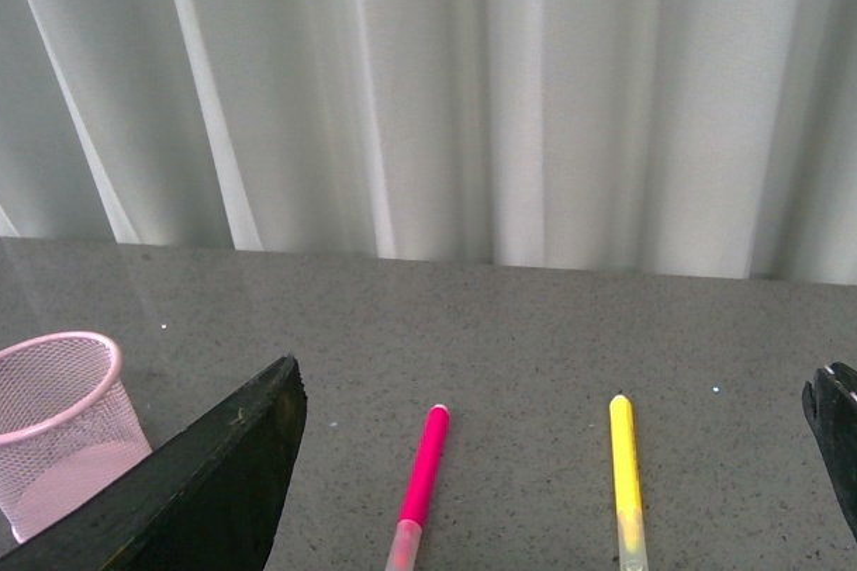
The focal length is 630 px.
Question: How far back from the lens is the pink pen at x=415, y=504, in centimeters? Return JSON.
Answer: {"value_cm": 41.3}

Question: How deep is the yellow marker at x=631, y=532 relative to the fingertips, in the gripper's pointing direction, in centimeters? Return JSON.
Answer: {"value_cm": 18.0}

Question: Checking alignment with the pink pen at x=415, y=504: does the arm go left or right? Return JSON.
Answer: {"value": "left"}

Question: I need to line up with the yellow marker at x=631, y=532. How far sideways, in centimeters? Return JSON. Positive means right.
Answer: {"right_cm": 7.6}

